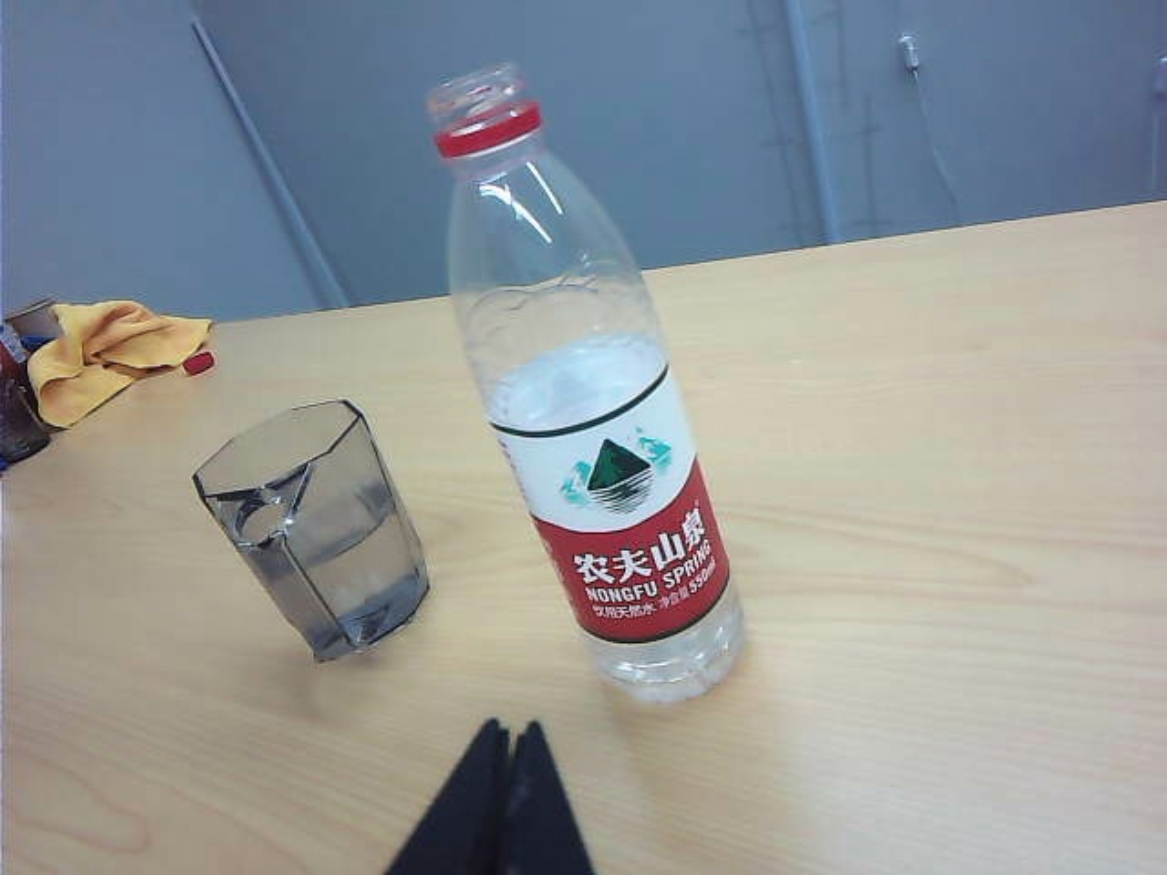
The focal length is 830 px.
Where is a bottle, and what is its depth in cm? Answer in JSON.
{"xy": [553, 305], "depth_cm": 24.0}
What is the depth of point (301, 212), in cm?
259.4
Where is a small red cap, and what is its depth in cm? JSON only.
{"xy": [484, 132], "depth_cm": 22.6}
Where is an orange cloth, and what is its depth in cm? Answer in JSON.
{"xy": [112, 345], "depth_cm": 97.7}
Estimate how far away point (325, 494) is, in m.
0.36
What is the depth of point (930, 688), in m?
0.29
